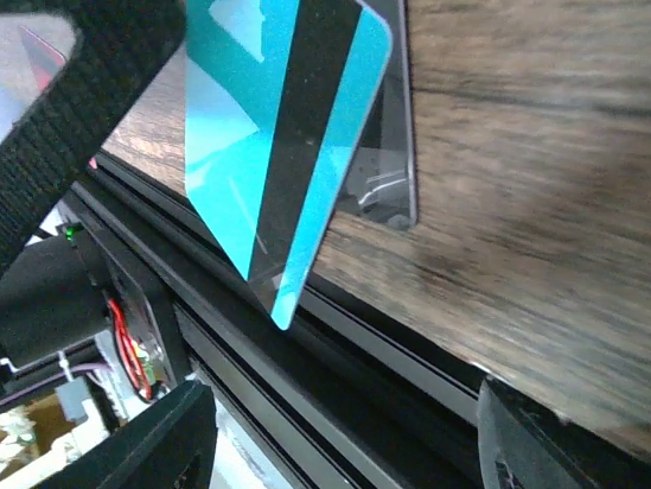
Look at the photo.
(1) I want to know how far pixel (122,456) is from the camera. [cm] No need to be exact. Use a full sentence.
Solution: In this image, the depth of pixel (122,456) is roughly 6cm.
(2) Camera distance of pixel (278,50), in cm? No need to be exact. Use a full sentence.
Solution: From where the picture was taken, pixel (278,50) is about 8cm away.
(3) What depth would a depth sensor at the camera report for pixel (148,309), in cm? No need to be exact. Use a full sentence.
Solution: The distance between the lens and pixel (148,309) is 21cm.
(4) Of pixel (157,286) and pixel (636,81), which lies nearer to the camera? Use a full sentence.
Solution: Looking at pixel (157,286) and pixel (636,81), the camera sits closer to pixel (636,81).
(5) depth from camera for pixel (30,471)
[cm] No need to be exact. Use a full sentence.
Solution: The scene depth at pixel (30,471) is 106cm.
